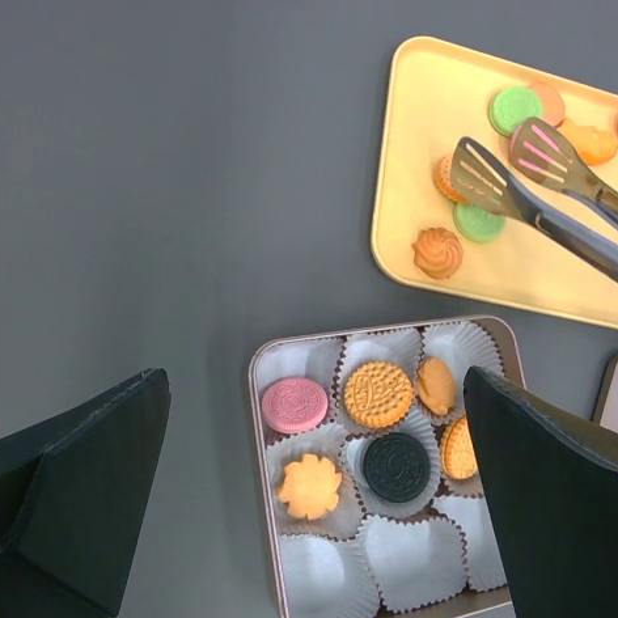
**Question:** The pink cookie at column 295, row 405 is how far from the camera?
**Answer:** Depth: 33.8 centimetres.

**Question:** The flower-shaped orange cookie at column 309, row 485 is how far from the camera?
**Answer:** Depth: 34.0 centimetres.

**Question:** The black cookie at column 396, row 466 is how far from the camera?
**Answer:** Depth: 34.9 centimetres.

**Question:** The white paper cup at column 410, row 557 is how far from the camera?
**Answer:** Depth: 33.9 centimetres.

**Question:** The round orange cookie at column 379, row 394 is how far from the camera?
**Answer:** Depth: 35.0 centimetres.

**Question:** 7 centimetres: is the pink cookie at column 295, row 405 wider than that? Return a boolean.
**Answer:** false

